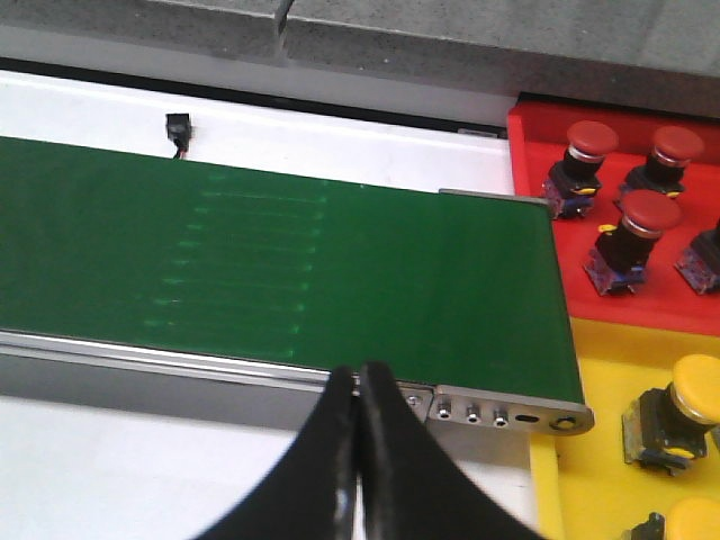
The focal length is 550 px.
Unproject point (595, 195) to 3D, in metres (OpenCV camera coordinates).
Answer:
(0.211, -0.055, 0.491)

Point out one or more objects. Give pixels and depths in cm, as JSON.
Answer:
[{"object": "yellow tray", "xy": [596, 451], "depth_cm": 33.1}, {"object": "red tray", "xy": [534, 147], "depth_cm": 53.4}]

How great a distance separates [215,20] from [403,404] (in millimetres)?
469

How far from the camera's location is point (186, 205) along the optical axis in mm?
350

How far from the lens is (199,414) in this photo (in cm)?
32.8

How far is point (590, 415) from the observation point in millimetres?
274

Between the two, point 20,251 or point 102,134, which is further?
point 102,134

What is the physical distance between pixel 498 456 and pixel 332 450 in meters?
0.275

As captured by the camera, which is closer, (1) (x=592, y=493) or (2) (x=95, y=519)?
(2) (x=95, y=519)

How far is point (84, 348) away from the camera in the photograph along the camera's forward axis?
0.914 feet

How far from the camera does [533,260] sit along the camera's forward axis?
0.342 m

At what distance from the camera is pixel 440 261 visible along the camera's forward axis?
1.098 feet

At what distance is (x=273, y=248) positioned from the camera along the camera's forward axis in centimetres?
33.2

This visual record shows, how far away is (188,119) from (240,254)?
233 millimetres

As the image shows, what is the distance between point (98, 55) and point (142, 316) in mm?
357

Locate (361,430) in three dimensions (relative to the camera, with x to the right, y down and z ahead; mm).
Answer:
(1, 27, 88)

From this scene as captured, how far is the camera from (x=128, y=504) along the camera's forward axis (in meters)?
0.294

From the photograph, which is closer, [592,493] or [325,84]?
[592,493]
